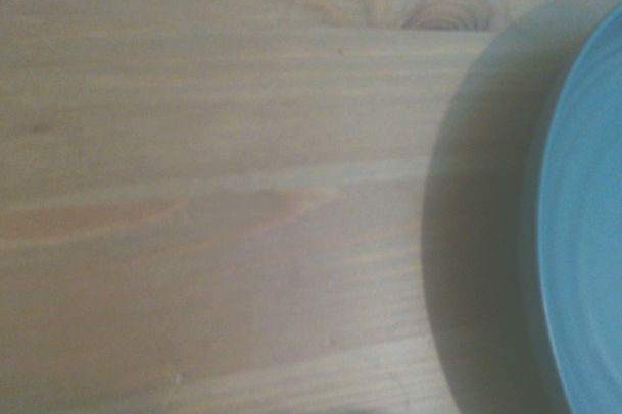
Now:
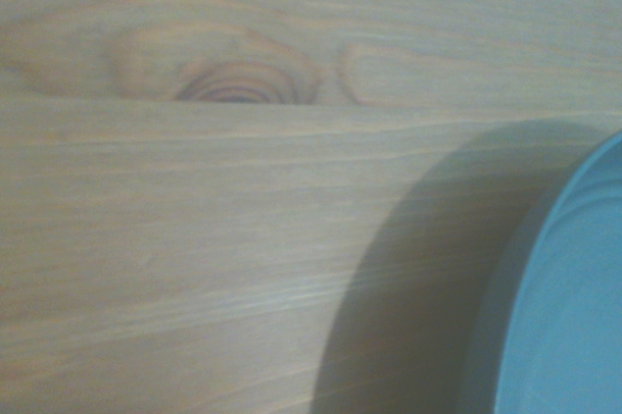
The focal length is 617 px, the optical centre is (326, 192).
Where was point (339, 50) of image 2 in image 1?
out of view
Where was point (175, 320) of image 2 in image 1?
[400, 171]
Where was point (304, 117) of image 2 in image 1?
[481, 42]
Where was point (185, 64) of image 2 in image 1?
[407, 5]
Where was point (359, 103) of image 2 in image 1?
[519, 32]
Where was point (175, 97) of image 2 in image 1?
[401, 27]
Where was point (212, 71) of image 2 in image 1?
[423, 10]
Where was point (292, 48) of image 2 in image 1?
out of view
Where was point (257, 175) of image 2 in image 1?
[450, 81]
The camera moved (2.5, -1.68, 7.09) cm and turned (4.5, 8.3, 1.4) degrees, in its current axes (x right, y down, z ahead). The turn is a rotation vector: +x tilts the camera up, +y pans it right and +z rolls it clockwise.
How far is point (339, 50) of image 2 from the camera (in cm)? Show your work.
In image 1: out of view, so can't triangulate
Estimated depth ≈ 15.2 cm
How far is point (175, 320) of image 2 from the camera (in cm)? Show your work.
In image 1: (400, 171)
Lens distortion: small
With the camera's turn undone = (400, 171) rotated by (-4.5, -8.3, -1.4) degrees = (310, 219)
Parallax in x = 310 - 175 = 135 px
Pixels from centre = 310 - 326 = -16 px
Depth = (focal length × move right - pixels from centre × move ahead) / parallax = (617 × 2.5 - (-16) × 7.09) / 135 = (1542.5 - (-113.44)) / 135 = 1655.94 / 135 = 12.3 cm
